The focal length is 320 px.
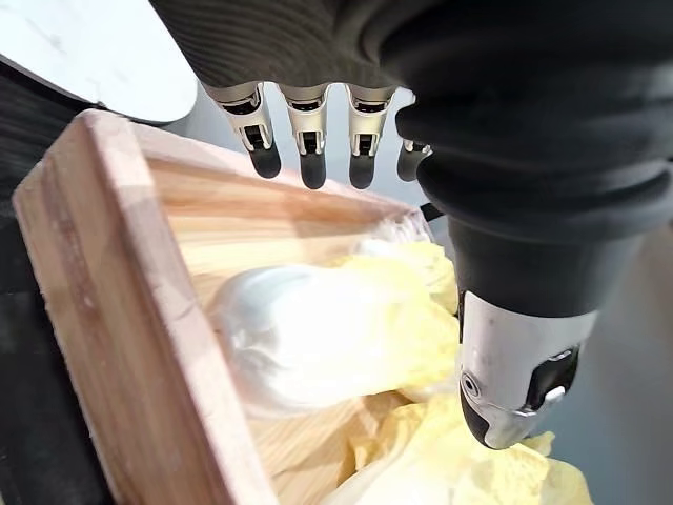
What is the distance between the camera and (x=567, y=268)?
66 mm

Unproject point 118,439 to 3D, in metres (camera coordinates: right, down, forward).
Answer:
(-0.087, 0.068, 0.122)

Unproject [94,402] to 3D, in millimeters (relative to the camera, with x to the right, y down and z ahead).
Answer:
(-100, 56, 127)

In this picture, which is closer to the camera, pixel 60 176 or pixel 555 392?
pixel 555 392

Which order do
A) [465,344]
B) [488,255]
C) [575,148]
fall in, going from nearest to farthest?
[575,148], [488,255], [465,344]

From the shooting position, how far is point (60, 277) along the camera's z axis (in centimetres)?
13.0

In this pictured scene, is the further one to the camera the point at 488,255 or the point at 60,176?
the point at 60,176

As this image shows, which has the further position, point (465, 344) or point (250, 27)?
point (465, 344)

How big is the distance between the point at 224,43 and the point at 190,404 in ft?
0.344

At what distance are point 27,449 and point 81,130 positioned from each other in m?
0.120

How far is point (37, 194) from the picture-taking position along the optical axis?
132 millimetres

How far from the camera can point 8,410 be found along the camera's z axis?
0.117m

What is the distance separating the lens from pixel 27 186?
13.5cm

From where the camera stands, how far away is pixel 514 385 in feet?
0.295

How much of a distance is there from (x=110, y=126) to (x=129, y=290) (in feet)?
0.211

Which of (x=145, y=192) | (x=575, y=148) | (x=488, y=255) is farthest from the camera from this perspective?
(x=145, y=192)

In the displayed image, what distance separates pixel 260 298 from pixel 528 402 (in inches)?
4.84

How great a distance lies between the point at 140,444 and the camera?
0.116 metres

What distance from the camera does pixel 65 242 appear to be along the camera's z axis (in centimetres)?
12.6

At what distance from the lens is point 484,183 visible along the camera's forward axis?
0.061m

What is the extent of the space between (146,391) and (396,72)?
0.125 m

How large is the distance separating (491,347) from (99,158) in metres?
0.146

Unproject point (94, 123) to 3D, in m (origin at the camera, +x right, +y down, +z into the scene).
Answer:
(-0.092, -0.051, 0.116)
